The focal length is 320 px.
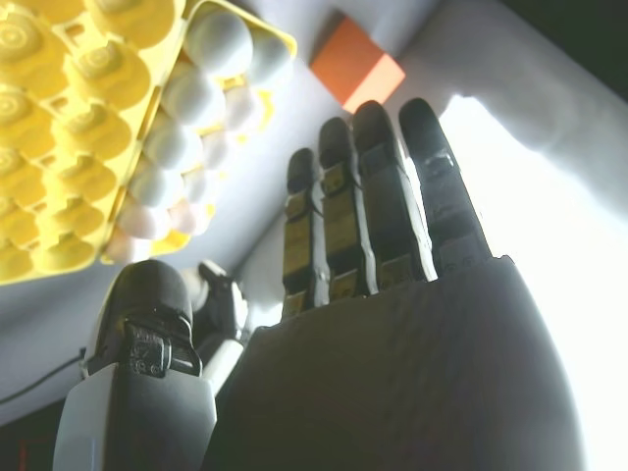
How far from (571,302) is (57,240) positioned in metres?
0.590

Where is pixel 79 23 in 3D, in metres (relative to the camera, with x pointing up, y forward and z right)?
(0.102, 0.142, -0.116)

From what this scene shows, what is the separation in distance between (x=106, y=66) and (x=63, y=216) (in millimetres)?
129

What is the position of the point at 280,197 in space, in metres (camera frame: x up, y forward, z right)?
(0.089, 0.605, -0.099)

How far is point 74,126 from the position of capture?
0.186 metres

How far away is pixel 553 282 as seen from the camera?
0.462m

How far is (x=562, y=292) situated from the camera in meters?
0.450

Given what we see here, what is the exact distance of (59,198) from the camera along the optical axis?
0.721 feet

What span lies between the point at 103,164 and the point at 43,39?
3.14 inches

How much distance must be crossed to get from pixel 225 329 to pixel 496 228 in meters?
0.445

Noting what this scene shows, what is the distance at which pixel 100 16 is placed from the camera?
15.1 cm

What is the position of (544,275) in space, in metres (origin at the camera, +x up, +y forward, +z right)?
(-0.046, 0.471, 0.314)

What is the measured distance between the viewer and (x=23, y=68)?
0.146 metres

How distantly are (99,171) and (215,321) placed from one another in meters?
0.240

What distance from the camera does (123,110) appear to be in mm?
183

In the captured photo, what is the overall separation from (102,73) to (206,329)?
1.024 feet

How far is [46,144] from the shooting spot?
175 millimetres

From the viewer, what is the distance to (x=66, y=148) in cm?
18.9
